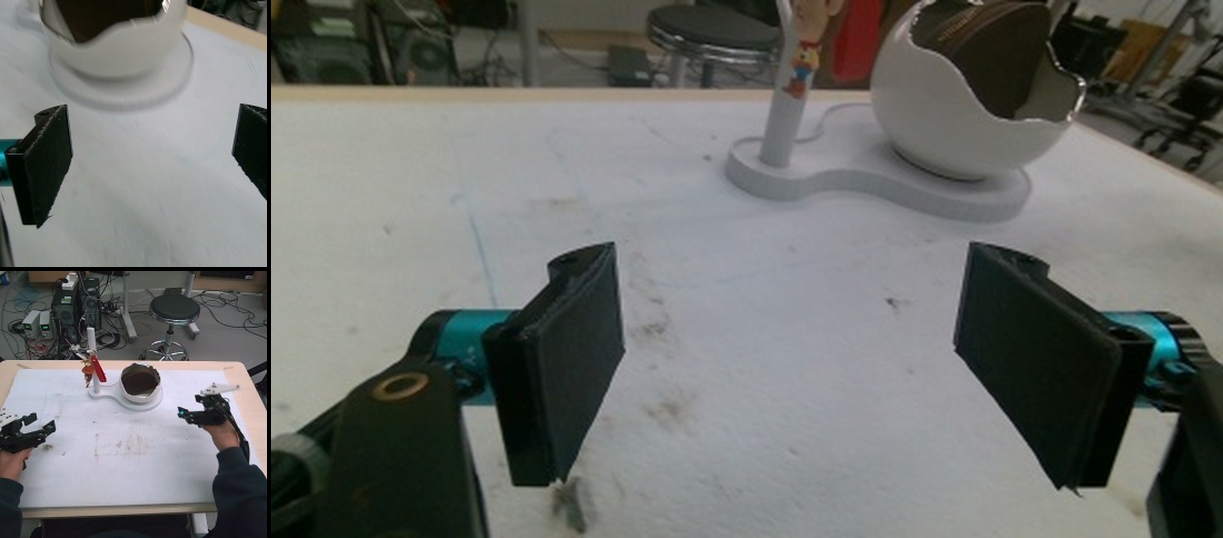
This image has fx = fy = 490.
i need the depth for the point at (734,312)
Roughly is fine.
21 centimeters
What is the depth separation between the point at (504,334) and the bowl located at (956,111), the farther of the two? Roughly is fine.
23 centimeters
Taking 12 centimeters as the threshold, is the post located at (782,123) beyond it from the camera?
yep
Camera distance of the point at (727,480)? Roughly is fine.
15 centimeters
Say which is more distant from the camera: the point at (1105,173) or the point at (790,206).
the point at (1105,173)
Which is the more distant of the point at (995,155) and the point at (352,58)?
the point at (352,58)
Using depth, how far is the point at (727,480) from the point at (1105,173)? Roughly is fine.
51 centimeters
